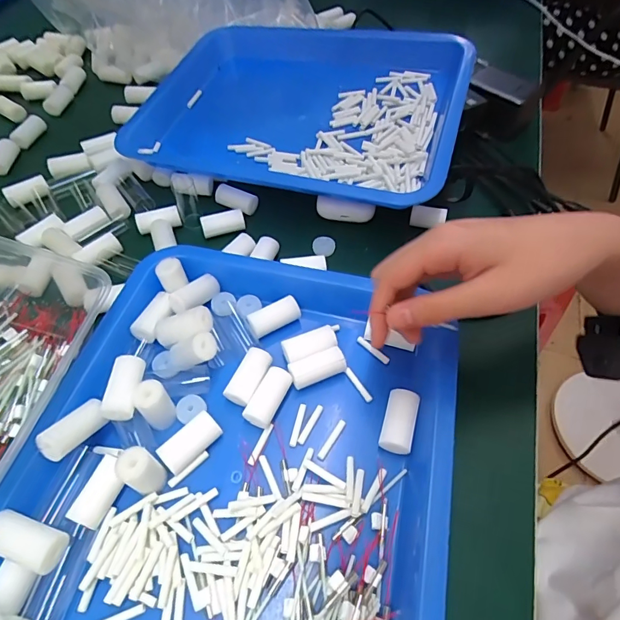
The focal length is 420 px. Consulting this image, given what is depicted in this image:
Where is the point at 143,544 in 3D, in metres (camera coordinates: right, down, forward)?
(-0.098, 0.139, 0.249)

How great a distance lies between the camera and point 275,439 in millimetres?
293

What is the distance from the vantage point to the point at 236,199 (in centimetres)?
42.9

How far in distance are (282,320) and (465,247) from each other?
6.33 inches

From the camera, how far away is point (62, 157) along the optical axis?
0.459m

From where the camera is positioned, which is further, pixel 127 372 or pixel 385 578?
pixel 127 372

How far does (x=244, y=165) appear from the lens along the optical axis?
432 mm

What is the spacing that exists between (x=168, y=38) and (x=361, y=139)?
336mm

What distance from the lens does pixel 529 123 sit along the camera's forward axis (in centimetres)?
51.4

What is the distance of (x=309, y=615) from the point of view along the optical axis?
231mm

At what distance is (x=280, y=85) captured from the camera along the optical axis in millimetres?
513

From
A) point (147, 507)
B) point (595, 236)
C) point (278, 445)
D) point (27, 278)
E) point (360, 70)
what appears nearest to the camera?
point (595, 236)

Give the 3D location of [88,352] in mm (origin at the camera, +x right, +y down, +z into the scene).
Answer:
(-167, 32, 319)

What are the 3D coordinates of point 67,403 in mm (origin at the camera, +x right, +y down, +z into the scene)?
(-165, 64, 288)

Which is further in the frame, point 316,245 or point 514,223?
point 316,245

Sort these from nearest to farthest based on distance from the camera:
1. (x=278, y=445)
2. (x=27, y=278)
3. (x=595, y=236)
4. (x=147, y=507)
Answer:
(x=595, y=236) < (x=147, y=507) < (x=278, y=445) < (x=27, y=278)

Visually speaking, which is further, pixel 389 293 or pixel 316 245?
pixel 316 245

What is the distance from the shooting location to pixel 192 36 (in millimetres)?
547

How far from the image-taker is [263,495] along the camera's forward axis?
0.890ft

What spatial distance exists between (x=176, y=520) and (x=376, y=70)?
0.498m

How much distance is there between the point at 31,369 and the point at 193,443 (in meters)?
0.132

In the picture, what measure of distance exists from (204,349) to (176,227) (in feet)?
0.568

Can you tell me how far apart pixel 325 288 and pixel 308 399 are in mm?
91
